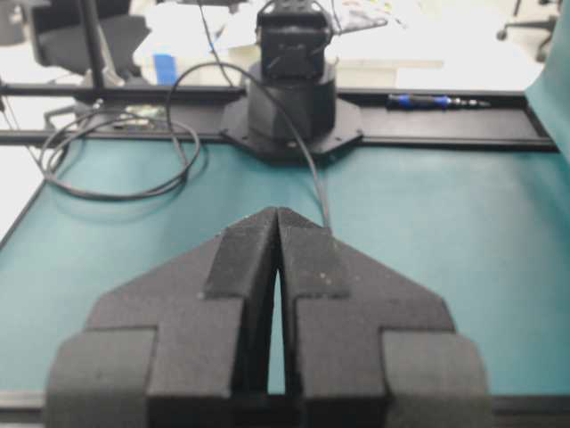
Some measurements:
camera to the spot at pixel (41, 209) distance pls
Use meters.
roughly 0.643m

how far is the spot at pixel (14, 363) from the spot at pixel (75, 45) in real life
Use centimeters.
roughly 162.3cm

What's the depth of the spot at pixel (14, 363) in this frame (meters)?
roughly 0.457m

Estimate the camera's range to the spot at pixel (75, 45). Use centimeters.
roughly 185.9cm

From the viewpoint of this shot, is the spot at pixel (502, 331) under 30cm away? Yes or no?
no

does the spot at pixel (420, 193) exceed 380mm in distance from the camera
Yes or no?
yes

